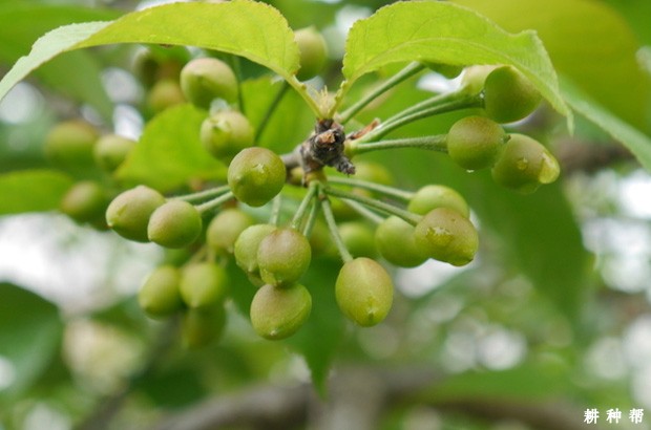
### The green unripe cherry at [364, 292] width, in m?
0.010 metres

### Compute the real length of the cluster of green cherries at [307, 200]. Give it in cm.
8.6 centimetres

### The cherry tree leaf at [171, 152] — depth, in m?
0.263 metres

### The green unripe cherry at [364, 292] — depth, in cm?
20.6 centimetres

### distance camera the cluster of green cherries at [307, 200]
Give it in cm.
21.5 centimetres

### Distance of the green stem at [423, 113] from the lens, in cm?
21.6 centimetres

